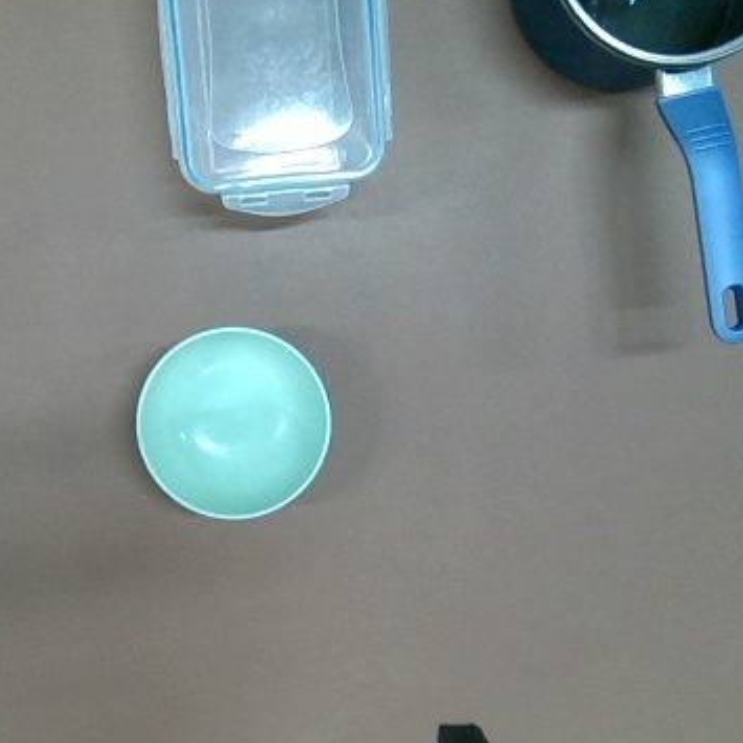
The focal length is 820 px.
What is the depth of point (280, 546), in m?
0.628
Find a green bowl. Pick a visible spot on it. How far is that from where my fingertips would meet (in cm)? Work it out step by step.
Where the fingertips would meet: pixel (199, 741), depth ≈ 16.4 cm
Green bowl: pixel (231, 412), depth ≈ 60.8 cm
Forward = object depth - fingertip depth = 60.8 - 16.4 = 44.4 cm
Right of the fingertips ≈ -0.5 cm
Down from the fingertips ≈ -8.5 cm
Distance = sqrt(forward^2 + right^2 + down^2) = sqrt(44.4^2 + (-0.5)^2 + (-8.5)^2) = 45.2 cm
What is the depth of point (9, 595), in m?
0.630
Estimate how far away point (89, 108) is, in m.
0.569
